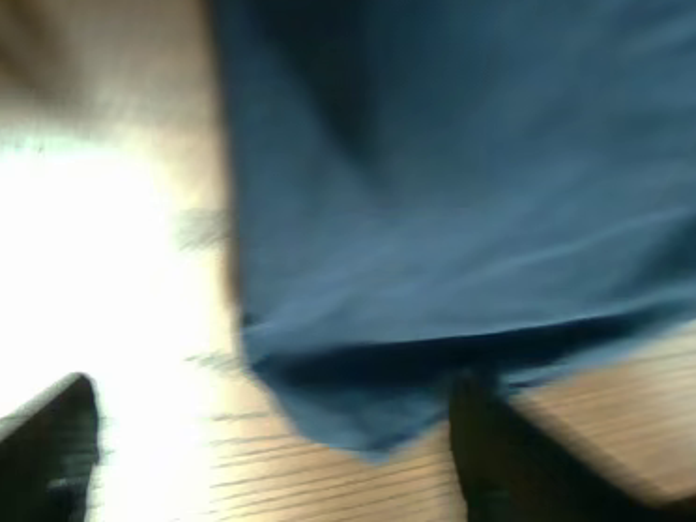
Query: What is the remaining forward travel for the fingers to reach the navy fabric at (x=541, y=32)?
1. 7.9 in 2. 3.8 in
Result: 2
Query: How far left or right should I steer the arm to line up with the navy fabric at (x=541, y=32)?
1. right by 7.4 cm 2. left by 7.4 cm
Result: 1
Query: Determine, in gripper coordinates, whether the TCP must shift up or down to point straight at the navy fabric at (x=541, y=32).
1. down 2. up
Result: 2
